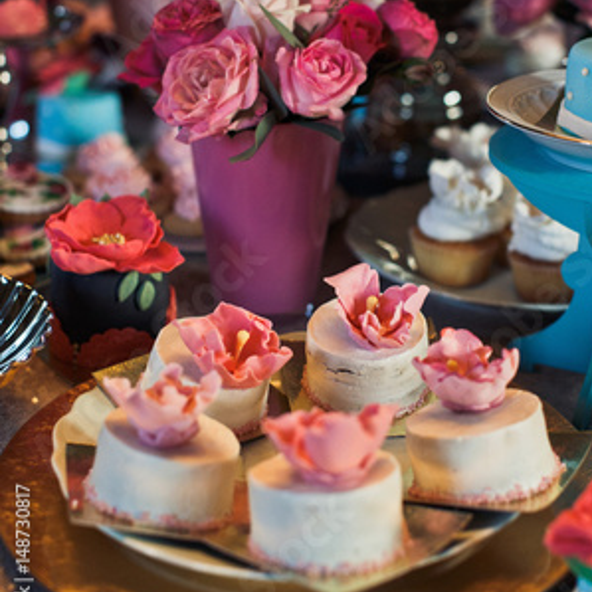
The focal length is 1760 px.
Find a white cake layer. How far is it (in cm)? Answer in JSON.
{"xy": [325, 517], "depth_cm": 74.5}
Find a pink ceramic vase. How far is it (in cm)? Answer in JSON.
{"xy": [266, 216], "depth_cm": 99.1}
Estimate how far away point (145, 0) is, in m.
1.328
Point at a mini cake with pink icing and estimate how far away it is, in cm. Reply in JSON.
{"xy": [478, 428], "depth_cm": 79.3}
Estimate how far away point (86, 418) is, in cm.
86.0
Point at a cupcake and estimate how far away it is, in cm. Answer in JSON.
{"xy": [462, 222], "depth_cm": 103.0}
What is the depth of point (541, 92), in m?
0.949
